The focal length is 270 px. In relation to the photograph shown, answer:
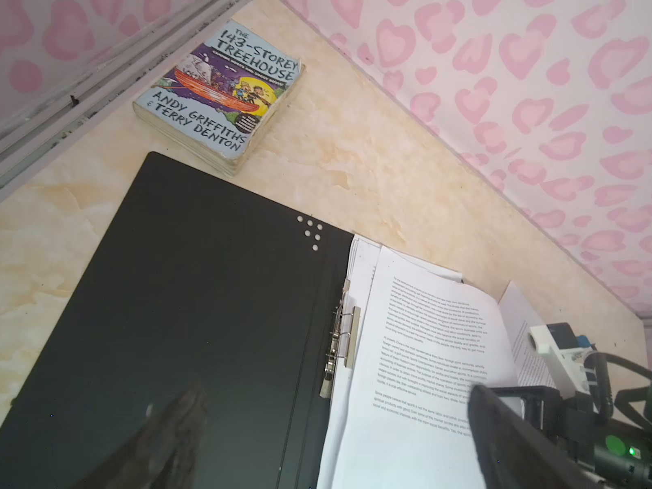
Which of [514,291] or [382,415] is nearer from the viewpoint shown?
[382,415]

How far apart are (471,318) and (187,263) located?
0.424 meters

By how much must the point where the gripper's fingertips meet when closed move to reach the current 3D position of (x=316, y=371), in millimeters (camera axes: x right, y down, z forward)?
(-13, 89, 231)

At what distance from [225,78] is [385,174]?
0.875 ft

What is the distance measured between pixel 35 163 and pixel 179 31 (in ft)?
0.862

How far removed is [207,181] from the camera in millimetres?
338

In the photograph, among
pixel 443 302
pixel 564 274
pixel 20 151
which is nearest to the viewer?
pixel 20 151

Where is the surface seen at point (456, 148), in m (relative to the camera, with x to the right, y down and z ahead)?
(0.278, -0.190, 0.573)

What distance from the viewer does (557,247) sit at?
604 millimetres

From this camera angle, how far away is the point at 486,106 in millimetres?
492

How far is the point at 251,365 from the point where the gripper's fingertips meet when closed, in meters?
0.233

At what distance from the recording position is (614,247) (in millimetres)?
591

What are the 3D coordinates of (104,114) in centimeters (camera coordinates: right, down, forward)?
(-25.2, -13.9, 31.9)

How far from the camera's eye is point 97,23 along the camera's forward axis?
345 mm

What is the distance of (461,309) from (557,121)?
350 mm

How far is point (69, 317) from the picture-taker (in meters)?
0.255

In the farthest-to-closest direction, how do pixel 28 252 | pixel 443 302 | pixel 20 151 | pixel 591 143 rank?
pixel 591 143 → pixel 443 302 → pixel 20 151 → pixel 28 252

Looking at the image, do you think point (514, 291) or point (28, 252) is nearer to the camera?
point (28, 252)

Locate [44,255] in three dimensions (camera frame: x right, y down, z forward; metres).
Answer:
(-0.261, 0.010, 0.261)

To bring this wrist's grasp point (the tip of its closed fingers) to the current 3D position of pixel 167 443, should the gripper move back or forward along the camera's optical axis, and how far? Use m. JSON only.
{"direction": "back", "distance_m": 0.019}

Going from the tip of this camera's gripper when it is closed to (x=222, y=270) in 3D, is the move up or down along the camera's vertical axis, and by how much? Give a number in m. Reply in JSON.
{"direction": "up", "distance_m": 0.023}

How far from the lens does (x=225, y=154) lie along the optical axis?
32.2 cm

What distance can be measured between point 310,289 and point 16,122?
369 millimetres

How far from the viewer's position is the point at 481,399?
0.278 feet

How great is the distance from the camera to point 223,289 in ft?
1.020

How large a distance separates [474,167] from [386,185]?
0.893 ft

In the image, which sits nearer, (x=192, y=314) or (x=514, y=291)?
(x=192, y=314)
